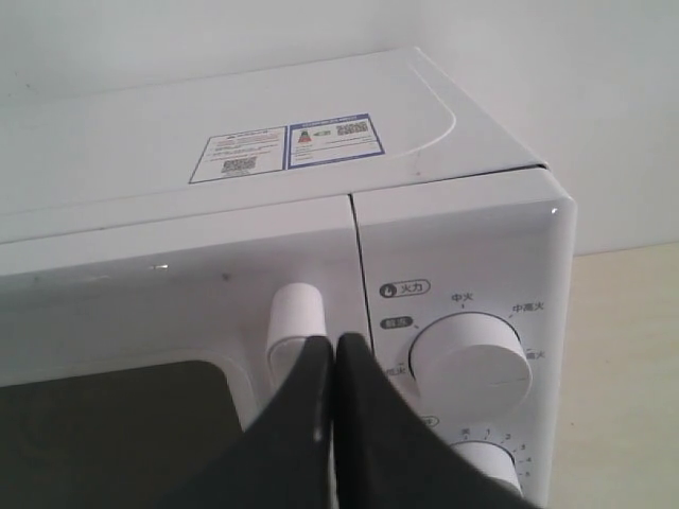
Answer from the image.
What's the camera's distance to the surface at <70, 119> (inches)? approx. 15.7 inches
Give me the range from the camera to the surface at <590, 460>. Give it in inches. approx. 14.9 inches
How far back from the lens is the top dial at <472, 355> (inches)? approx. 7.8 inches
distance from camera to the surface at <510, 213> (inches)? approx. 7.5 inches
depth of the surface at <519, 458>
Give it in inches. approx. 9.9 inches
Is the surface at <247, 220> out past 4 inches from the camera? yes
